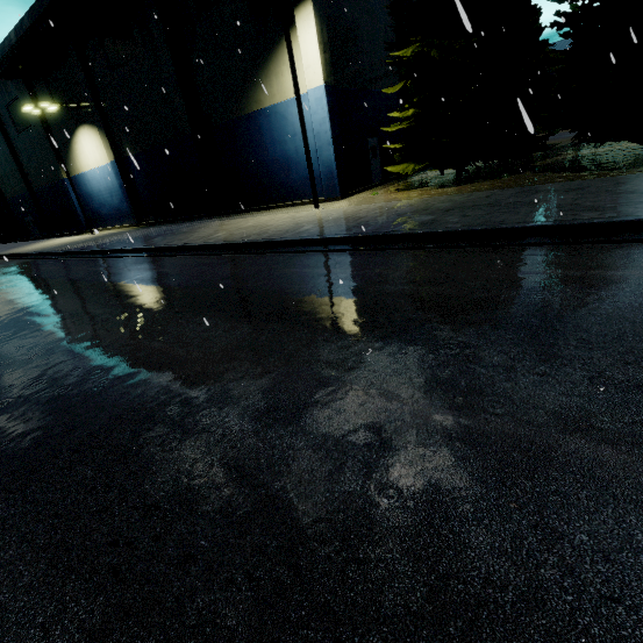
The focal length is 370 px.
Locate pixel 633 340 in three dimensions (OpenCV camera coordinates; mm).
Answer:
(3027, 186, 3789)

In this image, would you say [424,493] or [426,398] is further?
[426,398]

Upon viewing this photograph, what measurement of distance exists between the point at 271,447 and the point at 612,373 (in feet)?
9.96

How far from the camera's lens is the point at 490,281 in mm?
5821

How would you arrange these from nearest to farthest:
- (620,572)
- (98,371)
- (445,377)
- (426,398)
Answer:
1. (620,572)
2. (426,398)
3. (445,377)
4. (98,371)

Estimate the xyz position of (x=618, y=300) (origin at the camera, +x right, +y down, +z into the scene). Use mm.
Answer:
(3485, -242, 4582)

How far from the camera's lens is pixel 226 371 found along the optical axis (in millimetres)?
4613

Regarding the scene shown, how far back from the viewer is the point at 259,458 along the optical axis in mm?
3093

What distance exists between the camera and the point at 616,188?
354 inches

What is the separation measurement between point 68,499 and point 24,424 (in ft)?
6.17

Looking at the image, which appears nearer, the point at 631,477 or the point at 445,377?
the point at 631,477

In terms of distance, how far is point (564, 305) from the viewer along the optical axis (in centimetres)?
471

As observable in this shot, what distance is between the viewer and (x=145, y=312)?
762 centimetres

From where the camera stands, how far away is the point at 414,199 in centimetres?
1359

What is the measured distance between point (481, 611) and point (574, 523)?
79cm

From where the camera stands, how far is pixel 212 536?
2475 mm

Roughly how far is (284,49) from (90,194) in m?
25.4

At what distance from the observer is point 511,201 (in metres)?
9.92

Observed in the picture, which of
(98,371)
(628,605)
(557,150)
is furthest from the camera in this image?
(557,150)

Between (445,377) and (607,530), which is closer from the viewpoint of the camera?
(607,530)

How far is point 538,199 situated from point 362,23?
1747cm

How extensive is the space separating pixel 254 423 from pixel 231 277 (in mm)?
6064

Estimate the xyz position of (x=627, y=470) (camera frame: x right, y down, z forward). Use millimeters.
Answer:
(1948, 955, 2473)
